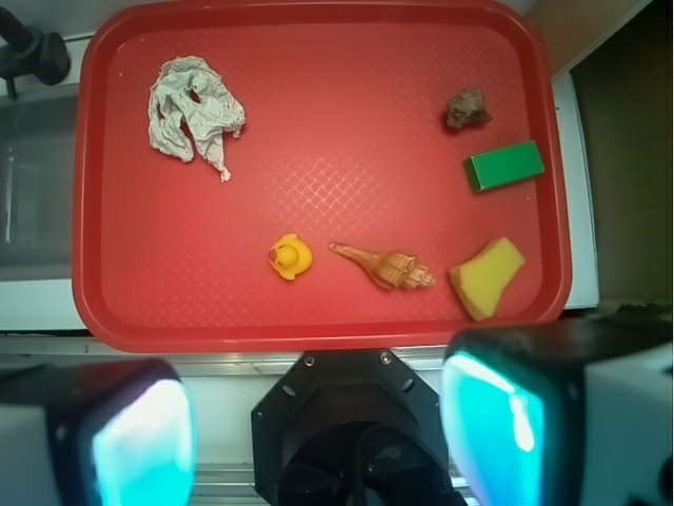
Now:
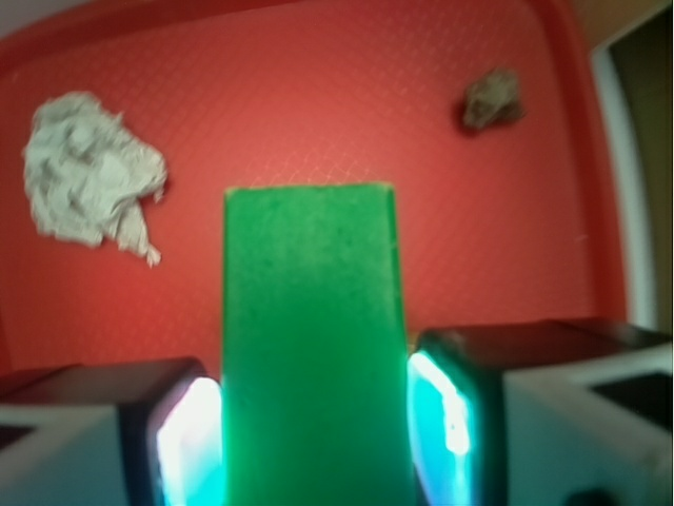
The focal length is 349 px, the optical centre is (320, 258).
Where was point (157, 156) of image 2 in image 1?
[241, 107]
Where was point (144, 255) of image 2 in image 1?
[220, 172]
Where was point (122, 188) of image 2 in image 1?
[217, 121]
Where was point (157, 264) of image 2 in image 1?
[227, 180]
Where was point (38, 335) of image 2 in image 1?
[129, 219]
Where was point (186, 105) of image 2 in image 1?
[265, 79]
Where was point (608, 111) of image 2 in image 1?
[564, 121]
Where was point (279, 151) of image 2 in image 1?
[323, 117]
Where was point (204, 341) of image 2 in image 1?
[251, 238]
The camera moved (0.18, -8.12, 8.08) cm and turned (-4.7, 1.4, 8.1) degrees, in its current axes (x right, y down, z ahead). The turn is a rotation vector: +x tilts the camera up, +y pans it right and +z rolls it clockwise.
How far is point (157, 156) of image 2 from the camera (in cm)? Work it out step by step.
Same point in image 1: (241, 107)
Lens distortion: small
Without the rotation = (241, 107) rotated by (4.7, -1.4, -8.1) degrees = (205, 85)
Disparity in y = 85 − 156 = -71 px
Pixels from centre = 85 − 258 = -173 px
Depth = (focal length × move down − pixels from centre × move ahead) ÷ disparity = (349 × (-8.12) − (-173) × 8.08) ÷ (-71) = (-2833.88 − (-1397.84)) ÷ (-71) = -1436.04 ÷ (-71) = 20.2 cm
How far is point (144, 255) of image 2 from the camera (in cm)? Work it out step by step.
Same point in image 1: (220, 172)
Lens distortion: small
Without the rotation = (220, 172) rotated by (4.7, -1.4, -8.1) degrees = (195, 156)
Disparity in y = 156 − 255 = -99 px
Pixels from centre = 156 − 258 = -102 px
Depth = (focal length × move down − pixels from centre × move ahead) ÷ disparity = (349 × (-8.12) − (-102) × 8.08) ÷ (-99) = (-2833.88 − (-824.16)) ÷ (-99) = -2009.72 ÷ (-99) = 20.3 cm
